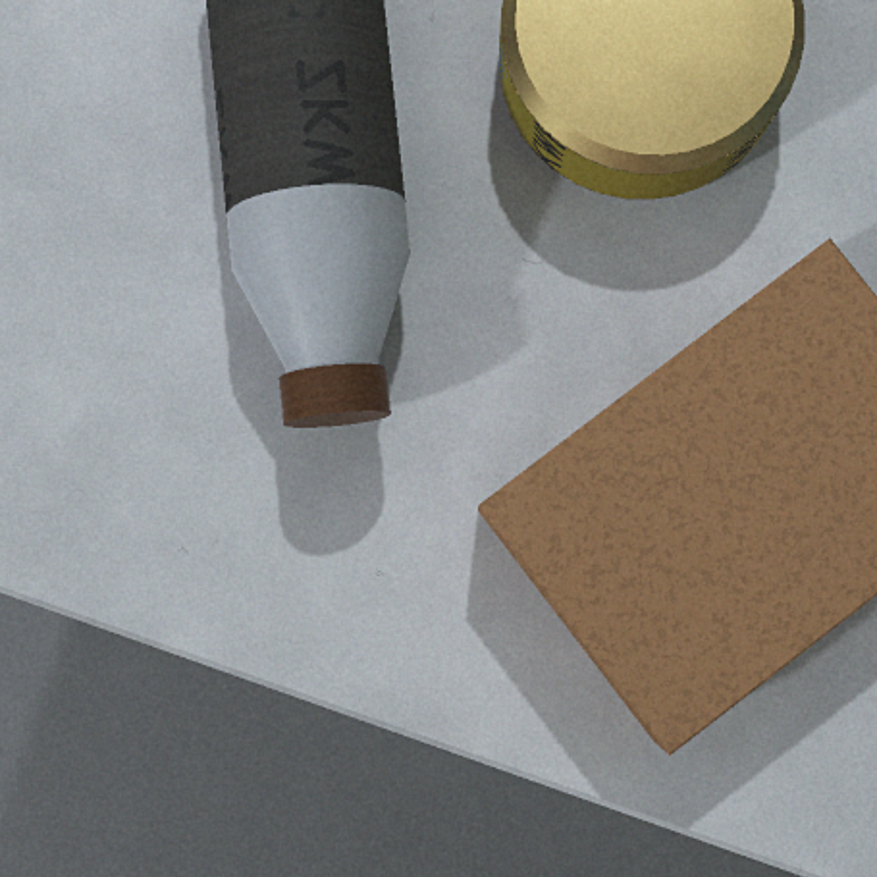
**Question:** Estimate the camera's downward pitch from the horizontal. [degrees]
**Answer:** approx. 84°

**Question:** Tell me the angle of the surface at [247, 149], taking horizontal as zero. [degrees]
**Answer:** approx. 37°

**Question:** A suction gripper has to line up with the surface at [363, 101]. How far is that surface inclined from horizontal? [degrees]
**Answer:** approx. 43°

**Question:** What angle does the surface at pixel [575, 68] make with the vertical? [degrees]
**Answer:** approx. 90°

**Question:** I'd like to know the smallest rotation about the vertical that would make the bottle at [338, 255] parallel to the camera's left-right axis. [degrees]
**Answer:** approx. 84°

